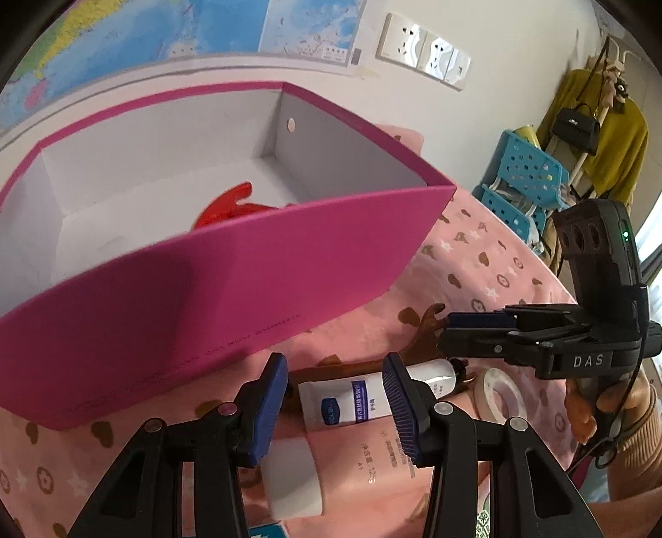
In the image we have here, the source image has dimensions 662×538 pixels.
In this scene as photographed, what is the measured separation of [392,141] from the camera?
165 millimetres

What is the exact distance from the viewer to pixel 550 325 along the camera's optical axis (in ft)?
0.403

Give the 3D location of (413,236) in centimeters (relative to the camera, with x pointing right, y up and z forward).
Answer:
(4.9, 2.0, 14.9)

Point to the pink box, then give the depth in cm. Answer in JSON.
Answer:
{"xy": [248, 282], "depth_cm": 9.4}

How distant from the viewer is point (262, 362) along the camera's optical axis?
5.78 inches

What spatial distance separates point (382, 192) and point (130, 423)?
0.592 ft

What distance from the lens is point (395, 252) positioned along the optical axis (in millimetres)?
151

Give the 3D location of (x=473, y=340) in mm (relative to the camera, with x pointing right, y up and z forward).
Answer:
(77, -37, 122)

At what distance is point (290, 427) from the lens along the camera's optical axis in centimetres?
12.3

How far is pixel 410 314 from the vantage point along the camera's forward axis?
0.643 ft

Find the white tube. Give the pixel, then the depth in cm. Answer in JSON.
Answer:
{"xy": [376, 395], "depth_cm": 12.6}

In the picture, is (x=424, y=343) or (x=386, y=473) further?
(x=424, y=343)

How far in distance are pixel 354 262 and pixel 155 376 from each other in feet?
0.383

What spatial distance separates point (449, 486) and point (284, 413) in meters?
0.107

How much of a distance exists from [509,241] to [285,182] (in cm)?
33.1

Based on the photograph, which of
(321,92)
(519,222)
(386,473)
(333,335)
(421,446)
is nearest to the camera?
(421,446)

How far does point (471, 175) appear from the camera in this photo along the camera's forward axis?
26.73 inches

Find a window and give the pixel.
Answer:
[652,245]

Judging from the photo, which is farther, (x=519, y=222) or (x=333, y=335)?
(x=519, y=222)

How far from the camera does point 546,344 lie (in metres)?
0.092
